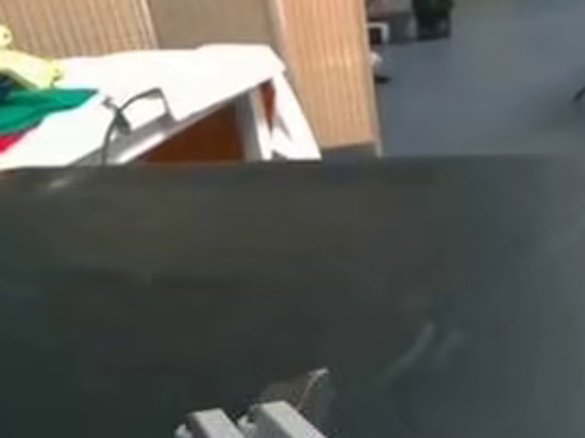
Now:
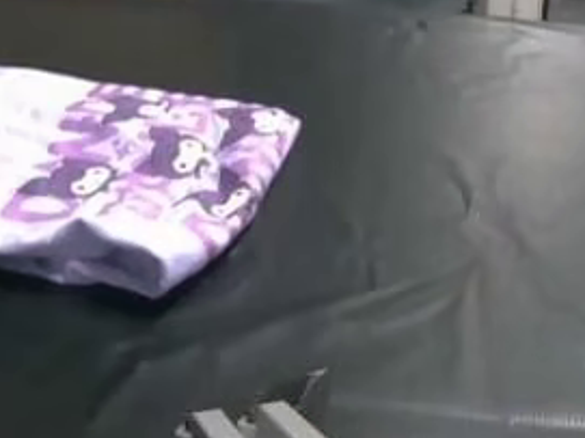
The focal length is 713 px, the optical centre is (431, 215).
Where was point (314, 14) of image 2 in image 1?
[522, 170]
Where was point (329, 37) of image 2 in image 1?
[546, 202]
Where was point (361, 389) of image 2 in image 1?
out of view
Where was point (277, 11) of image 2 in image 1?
[477, 172]
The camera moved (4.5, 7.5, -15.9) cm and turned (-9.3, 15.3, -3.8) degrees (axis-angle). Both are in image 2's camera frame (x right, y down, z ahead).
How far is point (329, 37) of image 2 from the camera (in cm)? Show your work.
Match in image 1: (546, 202)
Lens distortion: small
With the camera's turn undone = (546, 202) rotated by (9.3, -15.3, 3.8) degrees = (359, 86)
Disparity in y = 86 - 37 = 49 px
Pixels from centre = 86 - 215 = -129 px
Depth = (focal length * move down - pixels from centre * move ahead) / disparity = (713 * 7.5 - (-129) * (-15.9)) / 49 = (5347.5 - 2051.1) / 49 = 3296.4 / 49 = 67.3 cm
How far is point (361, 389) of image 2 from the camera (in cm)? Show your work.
Match in image 1: out of view, so can't triangulate
Estimated depth ~ 32.3 cm
